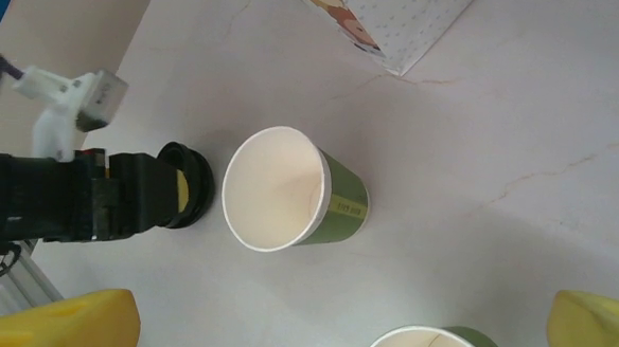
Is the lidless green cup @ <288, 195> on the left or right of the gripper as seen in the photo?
Left, I think.
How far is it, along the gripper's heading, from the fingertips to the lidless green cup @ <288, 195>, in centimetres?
24.5 cm.
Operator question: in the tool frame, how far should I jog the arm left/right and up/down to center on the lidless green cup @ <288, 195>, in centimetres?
Go 4.6 cm to the left and 11.8 cm down.
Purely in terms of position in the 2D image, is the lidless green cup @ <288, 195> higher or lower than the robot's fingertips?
The lidless green cup @ <288, 195> is higher in the 2D image.
